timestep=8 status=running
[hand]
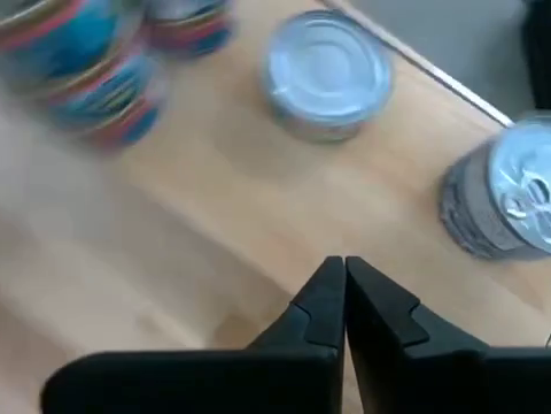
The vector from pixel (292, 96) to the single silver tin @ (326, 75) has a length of 3.0 centimetres.
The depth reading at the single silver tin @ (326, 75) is 25.0 centimetres.
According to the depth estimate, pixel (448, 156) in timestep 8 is 26.7 centimetres from the camera.
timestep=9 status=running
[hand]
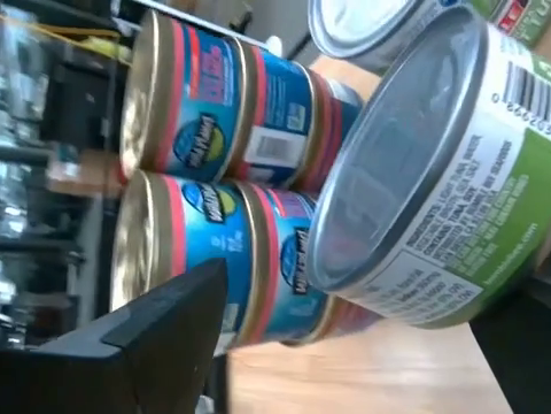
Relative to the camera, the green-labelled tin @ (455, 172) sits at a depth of 6.5 centimetres.
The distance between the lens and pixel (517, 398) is 7.7 centimetres.
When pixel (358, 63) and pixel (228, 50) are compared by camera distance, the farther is pixel (228, 50).
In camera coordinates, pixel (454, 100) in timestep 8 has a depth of 27.7 centimetres.
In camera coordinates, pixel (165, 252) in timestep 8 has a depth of 28.9 centimetres.
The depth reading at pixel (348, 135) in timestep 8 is 26.7 centimetres.
